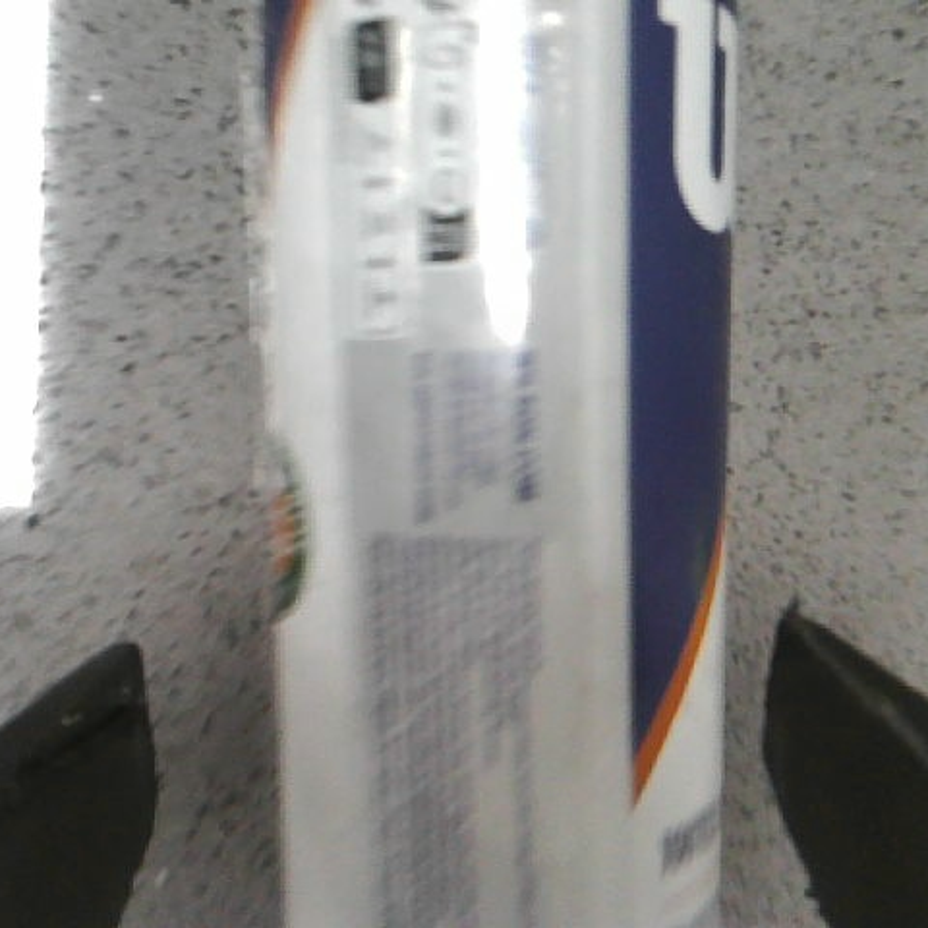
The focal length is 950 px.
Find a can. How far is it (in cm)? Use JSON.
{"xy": [497, 221], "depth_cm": 8.4}
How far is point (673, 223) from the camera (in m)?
0.090
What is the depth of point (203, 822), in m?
0.190
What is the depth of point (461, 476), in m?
0.088
